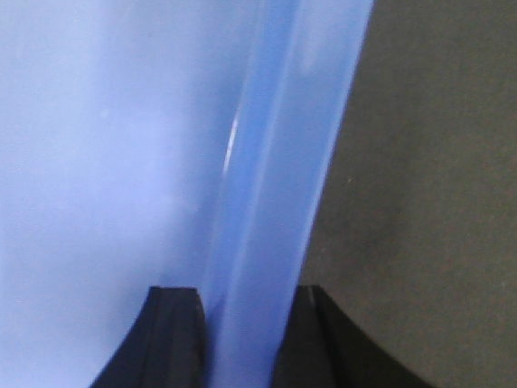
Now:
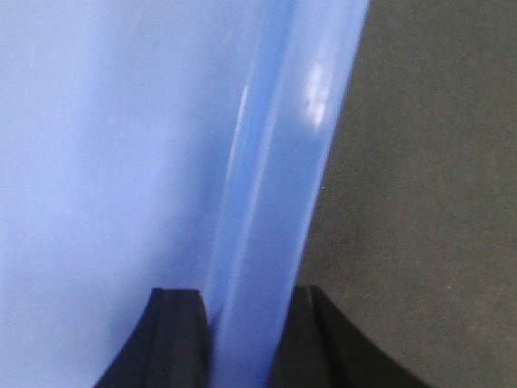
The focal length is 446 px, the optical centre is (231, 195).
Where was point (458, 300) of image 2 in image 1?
[515, 298]
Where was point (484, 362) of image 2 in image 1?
out of view
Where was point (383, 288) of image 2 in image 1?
[426, 288]
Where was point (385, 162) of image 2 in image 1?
[421, 144]
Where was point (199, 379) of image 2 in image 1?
on the gripper
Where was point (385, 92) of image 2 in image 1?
[417, 62]
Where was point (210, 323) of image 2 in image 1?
on the gripper
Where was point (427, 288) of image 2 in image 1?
[478, 285]
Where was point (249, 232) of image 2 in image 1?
moved
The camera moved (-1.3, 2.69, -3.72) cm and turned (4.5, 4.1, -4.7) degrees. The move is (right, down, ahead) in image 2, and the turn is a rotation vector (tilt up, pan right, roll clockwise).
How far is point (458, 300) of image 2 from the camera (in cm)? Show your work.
Match in image 1: (515, 298)
Lens distortion: small
Without the rotation = (515, 298) rotated by (-4.5, -4.1, 4.7) degrees = (467, 352)
Parallax in y = 352 − 300 = 52 px
Pixels from centre = 352 − 195 = 157 px
Depth = (focal length × move down − pixels from centre × move ahead) / parallax = (446 × 2.69 − 157 × (-3.72)) / 52 = (1199.74 − (-584.04)) / 52 = 1783.78 / 52 = 34.3 cm
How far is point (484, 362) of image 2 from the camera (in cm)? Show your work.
Match in image 1: out of view, so can't triangulate
Depth by eye ≈ 33.0 cm
